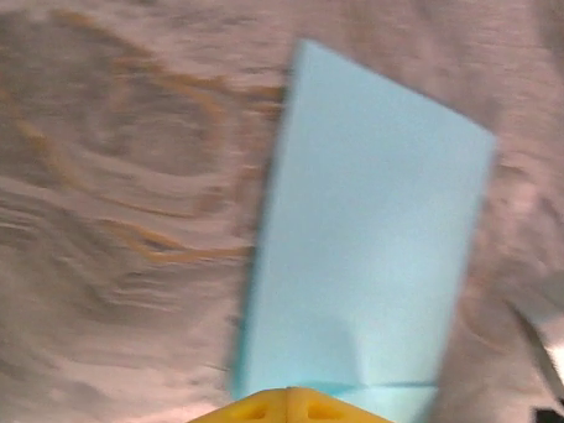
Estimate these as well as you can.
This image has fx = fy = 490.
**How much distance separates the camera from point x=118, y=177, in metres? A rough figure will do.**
0.11 metres

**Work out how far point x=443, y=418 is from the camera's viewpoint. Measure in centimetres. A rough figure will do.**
20 centimetres

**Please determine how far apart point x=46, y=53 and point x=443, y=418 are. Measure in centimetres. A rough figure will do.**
19 centimetres

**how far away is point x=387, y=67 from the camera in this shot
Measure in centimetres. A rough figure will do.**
16 centimetres

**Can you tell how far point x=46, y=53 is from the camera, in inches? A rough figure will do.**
4 inches

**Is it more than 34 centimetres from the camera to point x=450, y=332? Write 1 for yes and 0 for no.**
0

